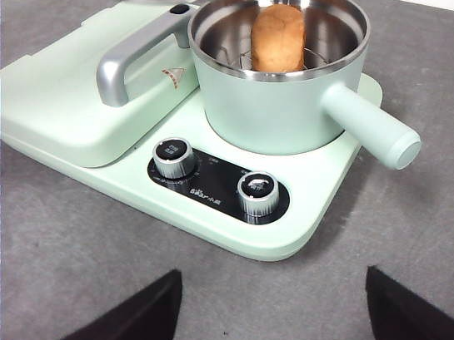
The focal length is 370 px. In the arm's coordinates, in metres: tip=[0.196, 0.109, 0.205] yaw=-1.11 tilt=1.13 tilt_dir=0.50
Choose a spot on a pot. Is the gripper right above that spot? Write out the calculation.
Pot: at (279, 101)
Where the gripper would land: below the picture
Gap right in the picture ≈ -0.001 m
Gap up in the picture ≈ 0.196 m
Picture right, in the arm's axes = (cos(yaw), sin(yaw)) = (cos(-1.11), sin(-1.11)) = (0.445, -0.896)
Picture up, in the arm's axes = (-sin(yaw), cos(yaw)) = (0.896, 0.445)
Move = gap right × picture right + gap up × picture up = -0.001 × (0.445, -0.896) + 0.196 × (0.896, 0.445) = (0.175, 0.088) m
Target = tip + move = (0.196, 0.109) + (0.175, 0.088) = (0.371, 0.197) m
Distance to move = √(0.175² + 0.088²) = 0.196 m
Lined up (within 0.02 m)? 0.196 ≥ 0.02, so no
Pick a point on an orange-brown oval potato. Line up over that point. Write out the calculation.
Orange-brown oval potato: at (276, 38)
Where the gripper would land: below the picture
Gap right in the picture ≈ -0.002 m
Gap up in the picture ≈ 0.253 m
Picture right, in the arm's axes = (cos(yaw), sin(yaw)) = (cos(-1.11), sin(-1.11)) = (0.445, -0.896)
Picture up, in the arm's axes = (-sin(yaw), cos(yaw)) = (0.896, 0.445)
Move = gap right × picture right + gap up × picture up = -0.002 × (0.445, -0.896) + 0.253 × (0.896, 0.445) = (0.226, 0.114) m
Target = tip + move = (0.196, 0.109) + (0.226, 0.114) = (0.422, 0.223) m
Distance to move = √(0.226² + 0.114²) = 0.253 m
Lined up already (within 0.02 m)? 0.253 ≥ 0.02, so no
